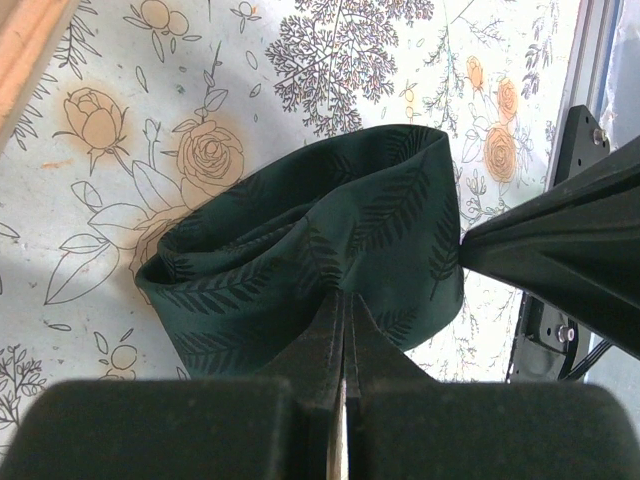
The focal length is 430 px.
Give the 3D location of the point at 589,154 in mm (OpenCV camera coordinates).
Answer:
(227, -72, 344)

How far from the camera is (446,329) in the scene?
0.819 ft

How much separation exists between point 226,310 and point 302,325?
0.02m

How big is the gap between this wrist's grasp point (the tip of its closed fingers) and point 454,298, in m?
0.04

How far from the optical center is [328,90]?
20.0 centimetres

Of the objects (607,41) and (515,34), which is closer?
(515,34)

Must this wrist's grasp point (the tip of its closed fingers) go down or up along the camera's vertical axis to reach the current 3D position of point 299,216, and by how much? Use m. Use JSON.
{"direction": "up", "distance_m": 0.028}

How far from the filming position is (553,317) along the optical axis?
307 millimetres

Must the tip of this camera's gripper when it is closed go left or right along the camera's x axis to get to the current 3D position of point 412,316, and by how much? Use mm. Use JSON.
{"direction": "right", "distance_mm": 23}

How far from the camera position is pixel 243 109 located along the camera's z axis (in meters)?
0.17

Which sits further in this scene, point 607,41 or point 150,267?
point 607,41

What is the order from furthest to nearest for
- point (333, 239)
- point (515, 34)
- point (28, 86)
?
point (515, 34) > point (333, 239) > point (28, 86)

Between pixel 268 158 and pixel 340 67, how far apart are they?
0.06 m

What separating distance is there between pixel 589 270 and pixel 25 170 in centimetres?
17.4

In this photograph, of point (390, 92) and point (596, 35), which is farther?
point (596, 35)

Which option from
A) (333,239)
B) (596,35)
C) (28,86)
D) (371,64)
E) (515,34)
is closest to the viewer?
(28,86)

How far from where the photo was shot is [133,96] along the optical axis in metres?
0.15

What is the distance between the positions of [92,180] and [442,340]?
195 mm

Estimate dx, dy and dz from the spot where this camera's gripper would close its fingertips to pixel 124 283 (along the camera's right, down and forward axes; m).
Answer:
(-0.075, -0.006, 0.001)

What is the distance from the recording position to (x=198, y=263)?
0.429 feet

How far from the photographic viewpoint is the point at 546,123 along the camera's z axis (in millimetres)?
323

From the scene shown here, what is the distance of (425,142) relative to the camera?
0.518 ft

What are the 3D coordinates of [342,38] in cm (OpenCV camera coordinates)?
(1.1, -9.6, 20.5)

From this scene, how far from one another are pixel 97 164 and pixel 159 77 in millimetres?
38

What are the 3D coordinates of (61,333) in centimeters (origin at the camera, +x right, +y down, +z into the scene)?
(-8.0, 2.9, 14.0)

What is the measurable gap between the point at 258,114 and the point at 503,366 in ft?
0.76

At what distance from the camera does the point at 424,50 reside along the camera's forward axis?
0.24 m
